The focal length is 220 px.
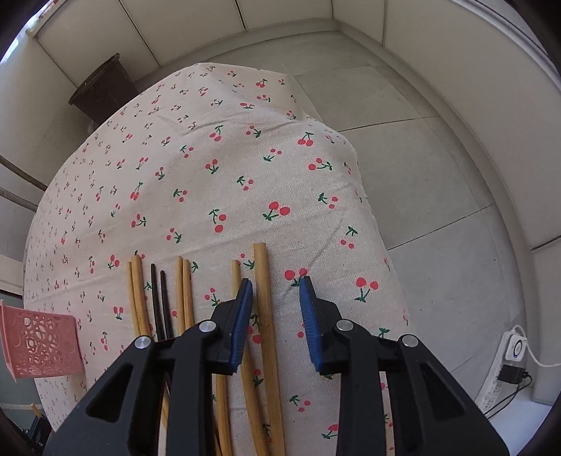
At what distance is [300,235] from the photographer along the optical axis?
134 mm

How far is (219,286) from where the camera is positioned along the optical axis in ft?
0.431

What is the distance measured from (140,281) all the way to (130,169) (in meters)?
0.116

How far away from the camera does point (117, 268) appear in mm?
148

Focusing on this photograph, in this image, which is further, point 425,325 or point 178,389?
point 425,325

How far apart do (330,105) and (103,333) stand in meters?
0.646

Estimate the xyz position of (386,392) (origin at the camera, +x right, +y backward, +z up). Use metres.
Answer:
(0.064, -0.091, -0.098)

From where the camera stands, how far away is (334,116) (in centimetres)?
49.7

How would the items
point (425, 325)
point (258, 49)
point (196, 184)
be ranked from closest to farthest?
point (196, 184)
point (425, 325)
point (258, 49)

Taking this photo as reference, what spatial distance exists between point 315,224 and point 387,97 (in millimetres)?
604

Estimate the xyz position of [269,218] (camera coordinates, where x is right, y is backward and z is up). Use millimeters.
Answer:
(-7, -142, 6)

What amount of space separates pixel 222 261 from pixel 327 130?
0.516 ft

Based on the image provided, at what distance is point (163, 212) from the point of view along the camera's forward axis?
0.154 metres

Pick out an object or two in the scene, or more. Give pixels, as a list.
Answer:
- white power strip (495, 371)

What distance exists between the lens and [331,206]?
0.139 m

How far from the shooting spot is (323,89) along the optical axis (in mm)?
541

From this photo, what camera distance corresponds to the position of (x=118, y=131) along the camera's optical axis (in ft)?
0.701

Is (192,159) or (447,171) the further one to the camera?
(447,171)
